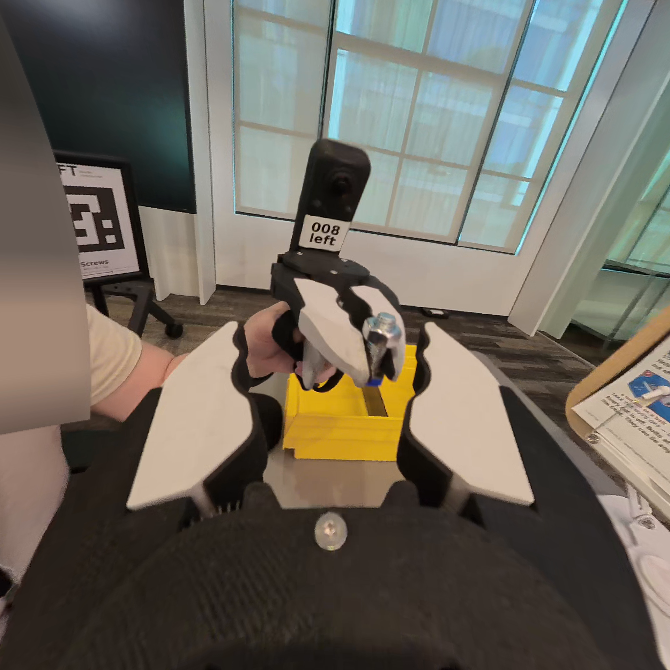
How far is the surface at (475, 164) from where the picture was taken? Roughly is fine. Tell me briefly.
The camera is separated from the surface at (475, 164) by 267 centimetres.
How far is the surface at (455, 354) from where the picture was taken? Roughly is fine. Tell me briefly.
The camera is separated from the surface at (455, 354) by 10 centimetres.
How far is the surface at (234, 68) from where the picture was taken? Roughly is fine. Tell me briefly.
The camera is separated from the surface at (234, 68) by 220 centimetres.
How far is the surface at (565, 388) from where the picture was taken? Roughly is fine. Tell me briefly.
The camera is separated from the surface at (565, 388) by 218 centimetres.
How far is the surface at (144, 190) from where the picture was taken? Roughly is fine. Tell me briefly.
The camera is separated from the surface at (144, 190) by 118 centimetres.
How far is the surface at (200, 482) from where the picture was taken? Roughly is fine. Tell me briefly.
The camera is separated from the surface at (200, 482) by 6 centimetres.
